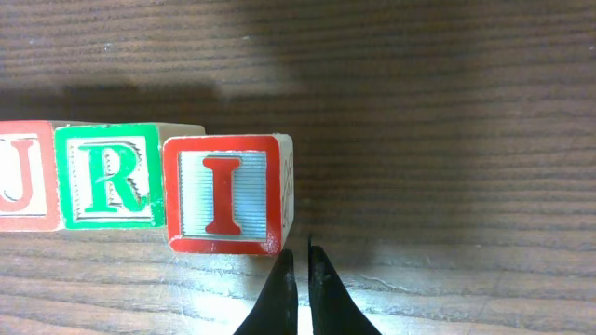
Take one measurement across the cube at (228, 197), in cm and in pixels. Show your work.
Actual span ~ 2.9 cm
Edge pixels: (227, 135), (230, 252)
Span in pixels = sqrt((230 - 227)**2 + (252 - 135)**2) = 117 px
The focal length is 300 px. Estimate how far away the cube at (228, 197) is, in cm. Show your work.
Distance from the camera = focal length * actual span / span in pixels = 300 * 2.9 / 117 = 7.4 cm
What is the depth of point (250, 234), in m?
0.075
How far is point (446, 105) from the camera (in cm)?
9.7
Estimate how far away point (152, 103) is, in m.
0.106
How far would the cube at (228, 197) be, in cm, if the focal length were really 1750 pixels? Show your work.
Distance from the camera = focal length * actual span / span in pixels = 1750 * 2.9 / 117 = 43.4 cm
